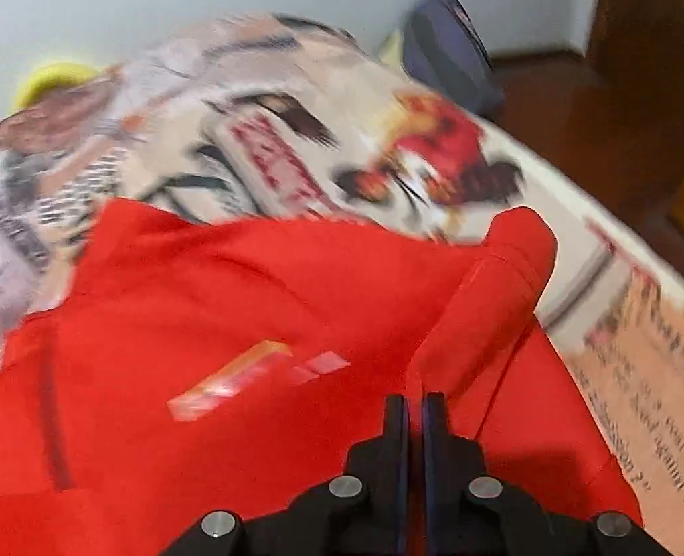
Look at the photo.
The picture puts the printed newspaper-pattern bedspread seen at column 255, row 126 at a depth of 13.1 inches.
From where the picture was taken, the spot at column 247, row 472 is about 5.6 inches away.
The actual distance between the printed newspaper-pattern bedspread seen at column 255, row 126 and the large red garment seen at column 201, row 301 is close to 7.4 inches.
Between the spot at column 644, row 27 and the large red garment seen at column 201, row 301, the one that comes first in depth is the large red garment seen at column 201, row 301.
